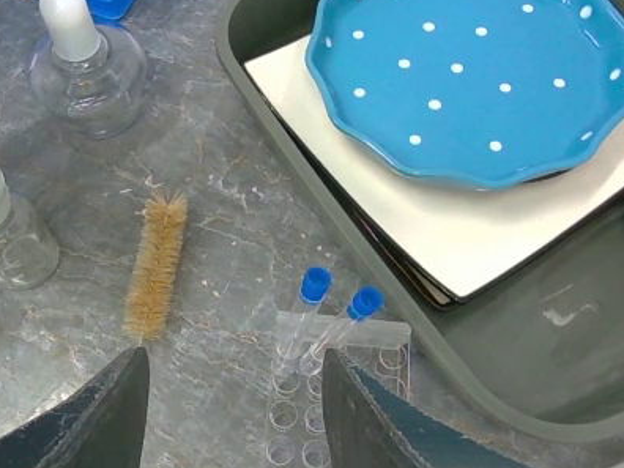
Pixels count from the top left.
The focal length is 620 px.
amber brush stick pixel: <155, 268>
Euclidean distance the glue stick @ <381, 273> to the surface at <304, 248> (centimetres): No glue stick visible
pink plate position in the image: Not in this picture
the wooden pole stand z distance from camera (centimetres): Not found
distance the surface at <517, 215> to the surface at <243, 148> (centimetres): 18.3
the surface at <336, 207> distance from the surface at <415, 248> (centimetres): 5.6
